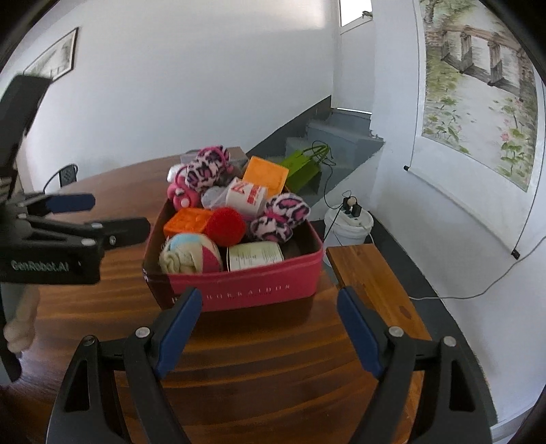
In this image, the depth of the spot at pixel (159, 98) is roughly 145.7 cm.
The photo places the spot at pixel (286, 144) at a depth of 191.3 cm.
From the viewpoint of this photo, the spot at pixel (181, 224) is 23.1 cm away.
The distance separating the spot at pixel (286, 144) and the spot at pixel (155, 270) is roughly 197.0 cm.
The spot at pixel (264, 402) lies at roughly 12.4 cm from the camera.
